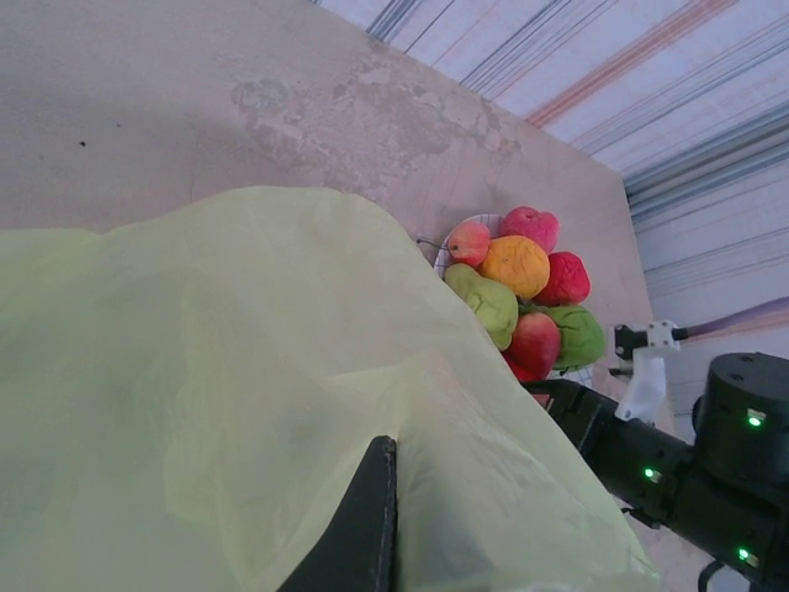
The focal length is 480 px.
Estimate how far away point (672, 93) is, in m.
0.619
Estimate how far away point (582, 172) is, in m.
0.722
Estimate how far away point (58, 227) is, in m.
0.284
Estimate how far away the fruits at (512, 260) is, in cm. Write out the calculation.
Actual span ≈ 6.4 cm
Edges: (489, 247), (547, 281)
Span in pixels = √((547 - 489)² + (281 - 247)²) = 67 px
Distance = focal length · actual span / span in pixels = 480 · 6.4 / 67 = 45.9 cm
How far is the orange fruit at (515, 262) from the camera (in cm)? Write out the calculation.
Actual span ≈ 6.4 cm
Edges: (489, 247), (547, 281)
Span in pixels = √((547 - 489)² + (281 - 247)²) = 67 px
Distance = focal length · actual span / span in pixels = 480 · 6.4 / 67 = 45.9 cm
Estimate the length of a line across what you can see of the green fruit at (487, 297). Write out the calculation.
Actual span ≈ 8.0 cm
Edges: (460, 263), (513, 331)
Span in pixels = √((513 - 460)² + (331 - 263)²) = 86 px
